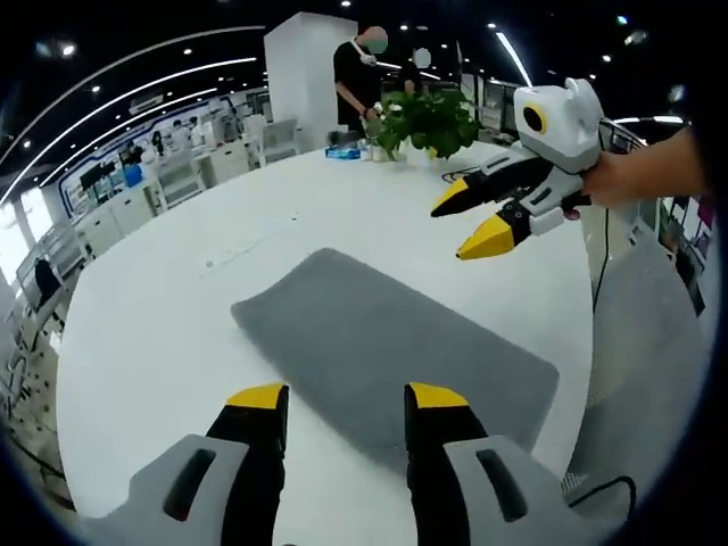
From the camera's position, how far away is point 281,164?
0.93m

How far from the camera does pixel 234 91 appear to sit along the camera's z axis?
444.6 cm

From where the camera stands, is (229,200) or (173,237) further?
(229,200)

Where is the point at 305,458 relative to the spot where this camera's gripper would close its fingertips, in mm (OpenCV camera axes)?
(-42, 107, 39)

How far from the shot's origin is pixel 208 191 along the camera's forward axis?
76.9 cm

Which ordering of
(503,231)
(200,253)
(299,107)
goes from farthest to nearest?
(299,107) > (200,253) > (503,231)

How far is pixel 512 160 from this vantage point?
182 millimetres

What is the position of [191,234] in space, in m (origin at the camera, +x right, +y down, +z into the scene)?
(-0.415, -0.107, 0.499)

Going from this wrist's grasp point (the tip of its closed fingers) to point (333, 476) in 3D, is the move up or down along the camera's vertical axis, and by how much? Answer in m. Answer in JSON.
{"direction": "down", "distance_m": 0.115}

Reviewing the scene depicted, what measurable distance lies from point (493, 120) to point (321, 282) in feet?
24.26

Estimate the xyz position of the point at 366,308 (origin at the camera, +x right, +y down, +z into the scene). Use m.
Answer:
(0.012, 0.038, 0.296)

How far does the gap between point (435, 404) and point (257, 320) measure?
25.8 centimetres

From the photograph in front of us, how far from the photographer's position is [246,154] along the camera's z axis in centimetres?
222.7

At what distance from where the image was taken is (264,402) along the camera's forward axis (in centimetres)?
8.0

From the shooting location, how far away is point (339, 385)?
0.22 m

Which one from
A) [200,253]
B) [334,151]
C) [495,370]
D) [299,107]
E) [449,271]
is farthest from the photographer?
[299,107]

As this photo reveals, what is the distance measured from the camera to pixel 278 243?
424 millimetres

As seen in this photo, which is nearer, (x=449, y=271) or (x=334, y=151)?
(x=449, y=271)

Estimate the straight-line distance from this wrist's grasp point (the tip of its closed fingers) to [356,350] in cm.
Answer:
12.9

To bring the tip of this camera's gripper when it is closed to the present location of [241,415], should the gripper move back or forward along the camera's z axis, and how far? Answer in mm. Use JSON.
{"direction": "back", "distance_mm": 55}

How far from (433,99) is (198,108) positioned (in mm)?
6735

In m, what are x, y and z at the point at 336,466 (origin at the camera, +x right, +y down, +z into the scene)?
(-0.017, 0.160, 0.158)

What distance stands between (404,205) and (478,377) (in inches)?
16.17

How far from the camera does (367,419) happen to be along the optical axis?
0.631 feet

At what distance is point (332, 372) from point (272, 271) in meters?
0.20

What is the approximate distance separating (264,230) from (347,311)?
286 mm

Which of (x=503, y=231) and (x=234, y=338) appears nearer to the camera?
(x=503, y=231)
